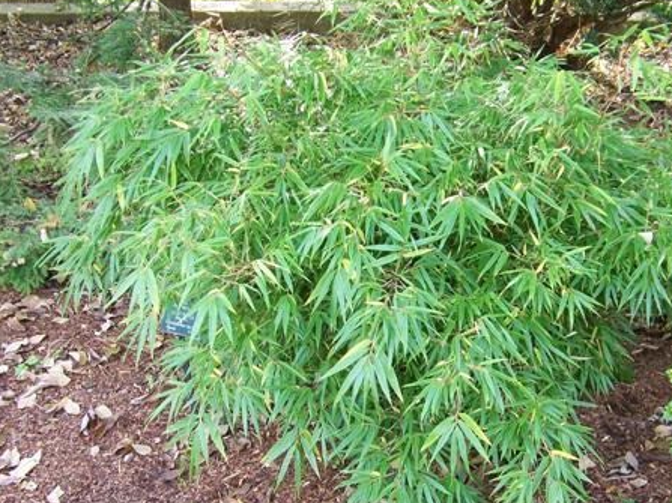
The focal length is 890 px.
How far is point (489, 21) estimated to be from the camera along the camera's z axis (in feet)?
9.56

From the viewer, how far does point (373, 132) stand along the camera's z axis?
229 cm

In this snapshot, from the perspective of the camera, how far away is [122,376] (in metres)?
3.28

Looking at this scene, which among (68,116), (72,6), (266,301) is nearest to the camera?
(266,301)

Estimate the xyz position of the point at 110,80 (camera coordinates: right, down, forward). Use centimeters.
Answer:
(-85, -65, 347)

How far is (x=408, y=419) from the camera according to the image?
229 cm

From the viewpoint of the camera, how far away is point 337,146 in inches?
91.1

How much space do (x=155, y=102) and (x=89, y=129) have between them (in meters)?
0.23

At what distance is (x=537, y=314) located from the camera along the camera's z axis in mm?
2181

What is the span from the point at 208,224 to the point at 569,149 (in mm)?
914

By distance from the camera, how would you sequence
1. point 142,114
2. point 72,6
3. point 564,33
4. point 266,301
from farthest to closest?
point 72,6
point 564,33
point 142,114
point 266,301

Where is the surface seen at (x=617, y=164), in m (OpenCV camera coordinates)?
(0.77, -0.24, 2.44)

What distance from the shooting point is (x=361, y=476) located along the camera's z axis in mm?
2322

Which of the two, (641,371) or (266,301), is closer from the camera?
(266,301)

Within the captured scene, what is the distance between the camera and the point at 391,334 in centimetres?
200

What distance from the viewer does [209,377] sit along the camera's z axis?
7.71 ft

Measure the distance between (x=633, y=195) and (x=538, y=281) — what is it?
40cm

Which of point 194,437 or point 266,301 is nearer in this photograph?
point 266,301

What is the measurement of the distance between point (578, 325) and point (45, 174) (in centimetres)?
266

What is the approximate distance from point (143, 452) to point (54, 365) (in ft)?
2.08

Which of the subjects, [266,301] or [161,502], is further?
[161,502]

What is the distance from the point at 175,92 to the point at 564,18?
2.96 meters

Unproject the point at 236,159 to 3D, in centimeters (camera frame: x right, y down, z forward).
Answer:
(-26, -24, 241)
